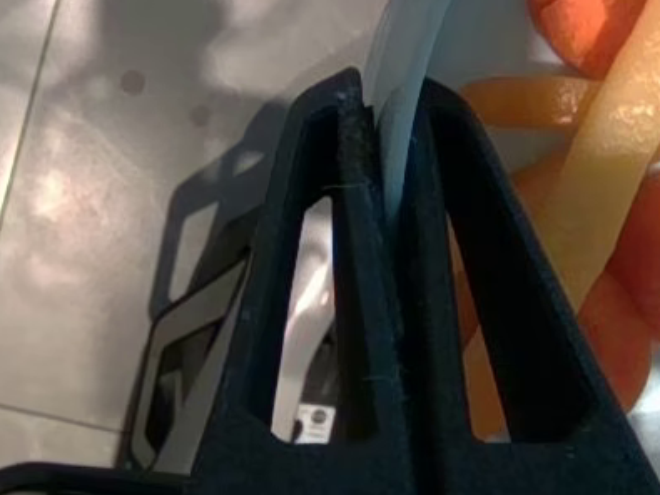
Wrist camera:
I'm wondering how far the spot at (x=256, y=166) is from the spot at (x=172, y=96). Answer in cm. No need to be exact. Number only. 11
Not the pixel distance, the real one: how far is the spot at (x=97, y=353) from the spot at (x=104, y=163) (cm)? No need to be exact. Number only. 21
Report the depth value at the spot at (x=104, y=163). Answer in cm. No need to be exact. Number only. 109
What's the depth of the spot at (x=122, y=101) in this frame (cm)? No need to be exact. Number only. 108
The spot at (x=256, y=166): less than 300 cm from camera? Yes
